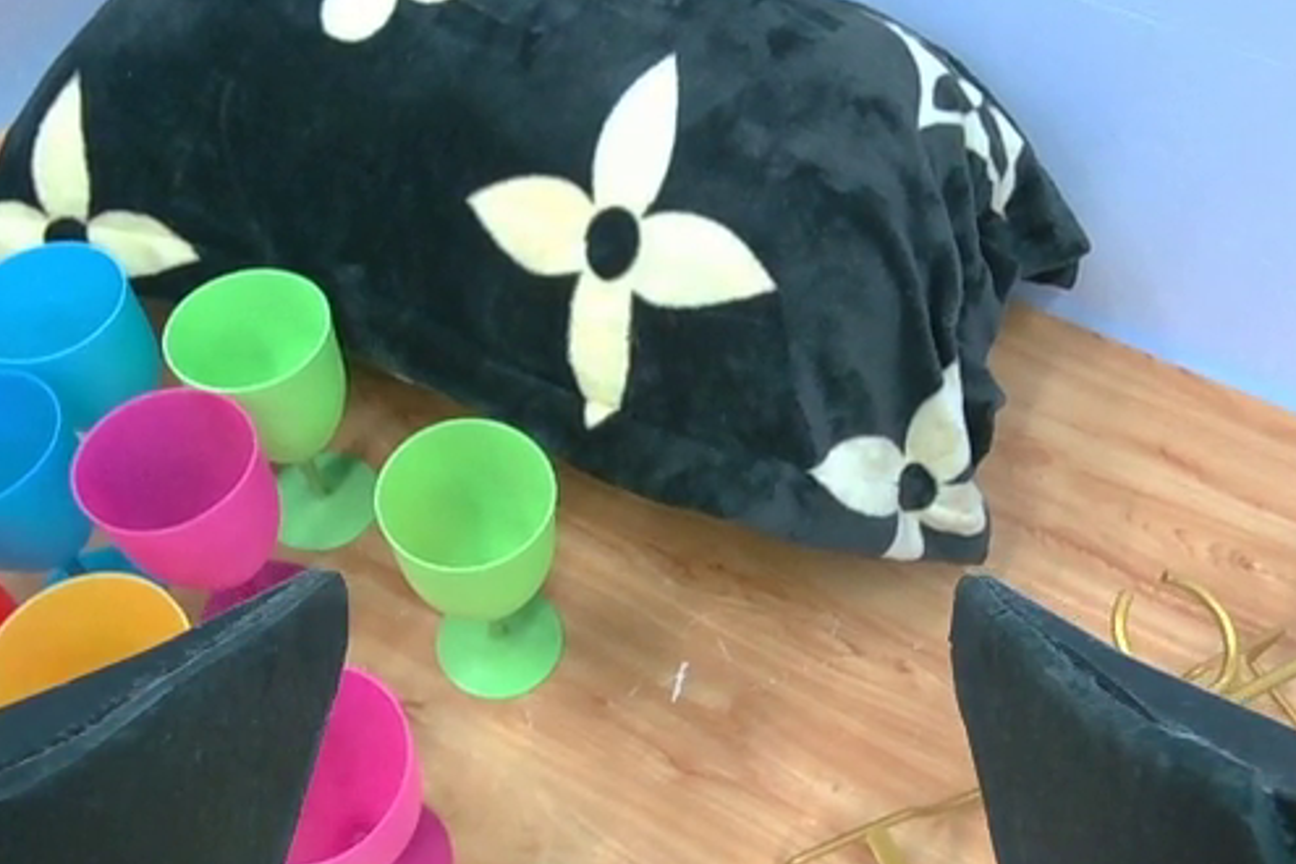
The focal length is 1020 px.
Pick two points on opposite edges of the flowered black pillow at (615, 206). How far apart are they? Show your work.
True size: about 58.0 cm
Opposite edges: (82, 34), (996, 329)
Size in pixels = sqrt((996 - 82)^2 + (329 - 34)^2) = 960 px
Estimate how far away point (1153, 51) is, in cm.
62.7
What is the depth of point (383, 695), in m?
0.416
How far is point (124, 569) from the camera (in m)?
0.549
